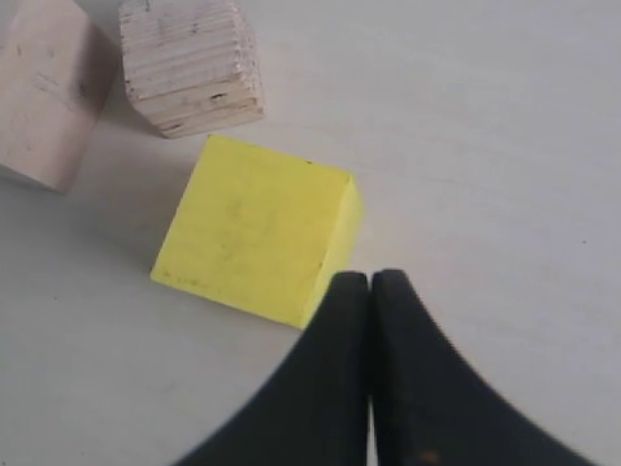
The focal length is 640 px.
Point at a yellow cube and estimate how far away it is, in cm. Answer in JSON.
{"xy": [264, 227], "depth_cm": 23.7}
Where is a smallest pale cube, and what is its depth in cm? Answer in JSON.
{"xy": [189, 48], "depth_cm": 27.6}
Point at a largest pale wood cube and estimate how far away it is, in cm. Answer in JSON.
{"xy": [33, 68], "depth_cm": 26.7}
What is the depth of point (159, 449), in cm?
27.2
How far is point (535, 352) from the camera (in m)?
0.272
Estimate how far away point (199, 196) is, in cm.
24.3
